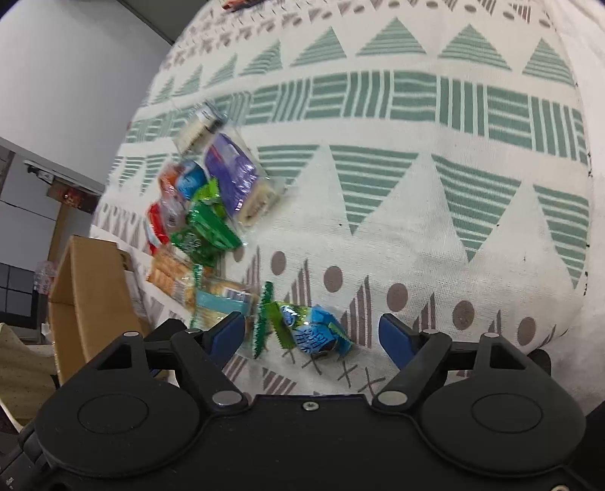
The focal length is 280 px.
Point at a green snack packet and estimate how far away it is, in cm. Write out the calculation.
Position in the image: (202, 220)
Edges: (205, 240), (221, 220)
Apparent size = sqrt((221 - 205)^2 + (240 - 220)^2) = 26 px
Physical size ≈ 2.0 cm
Distance from the camera = focal length * physical size / apparent size = 280 * 2.0 / 26 = 21.5 cm
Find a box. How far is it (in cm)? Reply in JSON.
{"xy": [91, 309], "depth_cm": 21.7}
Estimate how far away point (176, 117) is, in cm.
35.4
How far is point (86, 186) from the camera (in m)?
1.143
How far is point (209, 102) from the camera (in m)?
0.318
